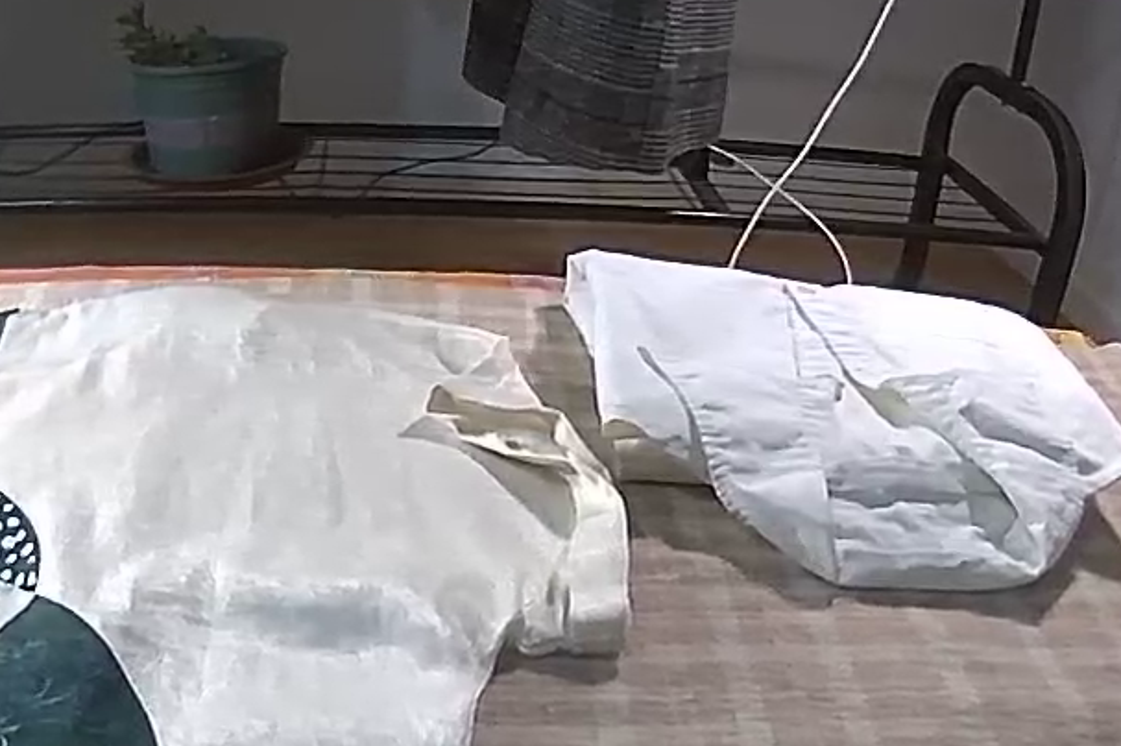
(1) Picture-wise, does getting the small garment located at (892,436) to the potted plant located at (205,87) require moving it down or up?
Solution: Up.
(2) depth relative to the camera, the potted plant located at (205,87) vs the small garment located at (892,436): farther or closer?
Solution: Farther.
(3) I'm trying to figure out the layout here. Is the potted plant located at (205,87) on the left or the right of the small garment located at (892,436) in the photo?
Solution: Left.
